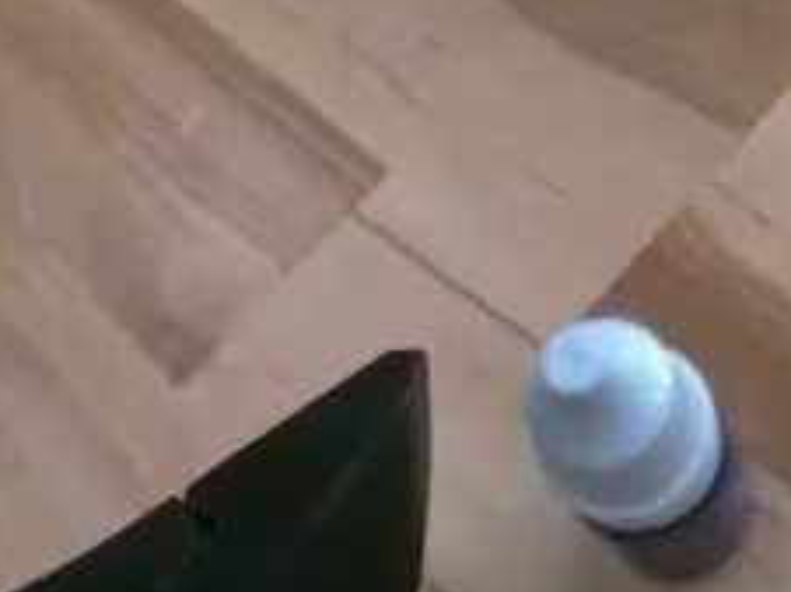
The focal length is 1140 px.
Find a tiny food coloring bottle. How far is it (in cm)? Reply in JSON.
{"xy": [628, 439], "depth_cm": 9.8}
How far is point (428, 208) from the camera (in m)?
0.164
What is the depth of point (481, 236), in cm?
15.9
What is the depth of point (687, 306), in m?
0.146
